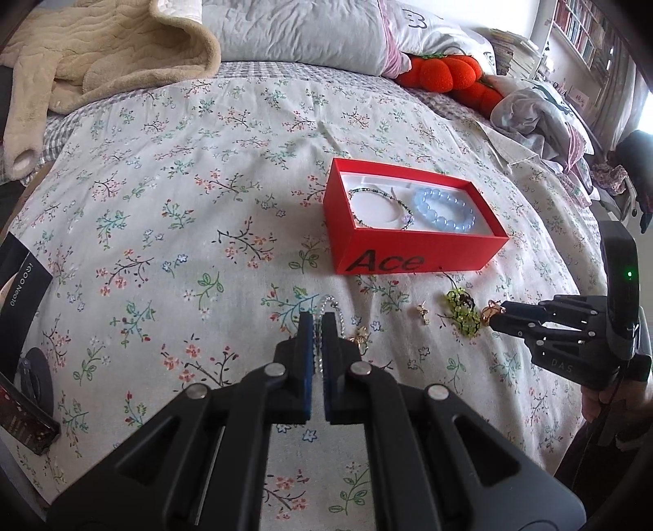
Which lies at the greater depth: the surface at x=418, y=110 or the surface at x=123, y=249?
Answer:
The surface at x=418, y=110.
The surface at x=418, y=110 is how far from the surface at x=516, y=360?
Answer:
Approx. 521mm.
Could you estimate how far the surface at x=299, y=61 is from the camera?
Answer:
Approx. 584mm.
